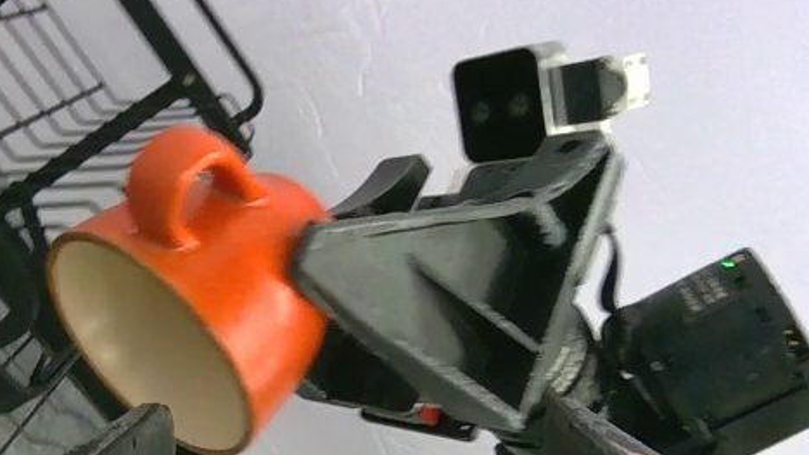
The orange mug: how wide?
2 in
